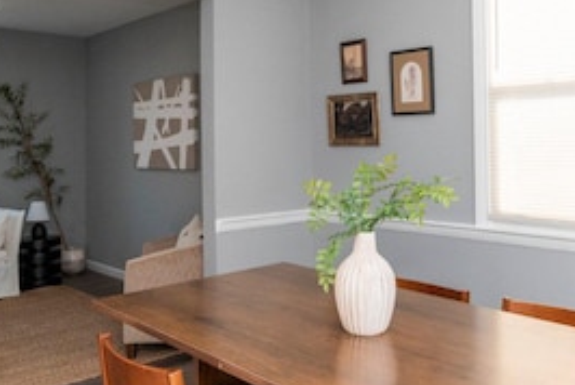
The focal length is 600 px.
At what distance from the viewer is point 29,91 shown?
21.1 ft

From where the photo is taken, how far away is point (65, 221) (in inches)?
266

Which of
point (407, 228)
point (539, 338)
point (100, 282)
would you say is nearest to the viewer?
point (539, 338)

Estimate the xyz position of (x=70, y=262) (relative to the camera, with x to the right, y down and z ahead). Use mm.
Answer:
(-2254, 693, 6464)

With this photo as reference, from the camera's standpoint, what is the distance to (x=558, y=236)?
2886mm

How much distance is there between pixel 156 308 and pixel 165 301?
3.0 inches

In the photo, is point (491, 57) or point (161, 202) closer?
point (491, 57)

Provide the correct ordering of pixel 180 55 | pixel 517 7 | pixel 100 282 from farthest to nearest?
1. pixel 100 282
2. pixel 180 55
3. pixel 517 7

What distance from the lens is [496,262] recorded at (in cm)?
317

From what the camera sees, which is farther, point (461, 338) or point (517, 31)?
point (517, 31)

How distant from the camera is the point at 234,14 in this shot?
3833 mm

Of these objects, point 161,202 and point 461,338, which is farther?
point 161,202

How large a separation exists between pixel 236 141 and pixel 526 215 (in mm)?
1834

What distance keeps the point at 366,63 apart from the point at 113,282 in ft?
12.2

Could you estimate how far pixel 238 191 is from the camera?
3932mm

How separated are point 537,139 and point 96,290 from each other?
4.32 meters

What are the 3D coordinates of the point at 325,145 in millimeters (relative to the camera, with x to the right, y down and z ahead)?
(269, -341, 4132)

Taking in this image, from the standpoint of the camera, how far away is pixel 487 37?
3.11m

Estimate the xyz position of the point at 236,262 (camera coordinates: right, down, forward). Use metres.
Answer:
(-0.32, 0.43, 3.96)

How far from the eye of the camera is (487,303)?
128 inches

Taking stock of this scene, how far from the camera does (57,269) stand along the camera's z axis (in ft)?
20.0

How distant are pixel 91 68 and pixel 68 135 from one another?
2.59 feet

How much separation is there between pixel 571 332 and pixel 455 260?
1.64 m
